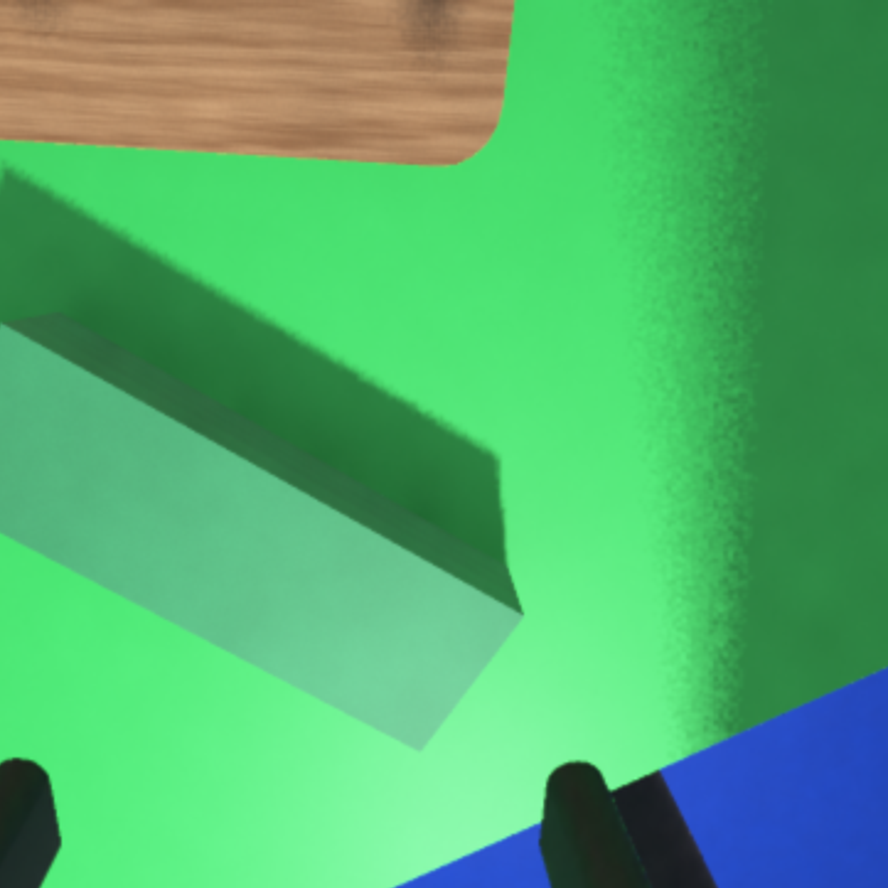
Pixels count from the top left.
axial distance tip to the block	8.6 cm
three-part fingertip move to the spot at pixel 387,212	right by 1.7 cm, up by 9.5 cm, forward by 11.7 cm
fingers to the spot at pixel 884,601 forward along the gripper's pointing direction	10.6 cm
lateral correction for the block	left
